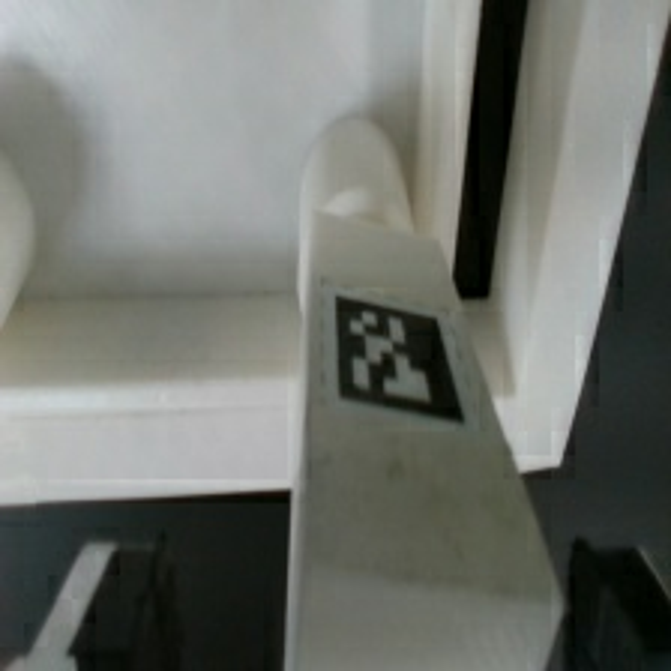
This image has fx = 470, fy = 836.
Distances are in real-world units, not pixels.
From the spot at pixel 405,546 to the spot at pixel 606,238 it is 10 centimeters.
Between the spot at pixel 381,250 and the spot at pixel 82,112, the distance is 9 centimeters.
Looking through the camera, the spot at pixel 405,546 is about 6 centimeters away.
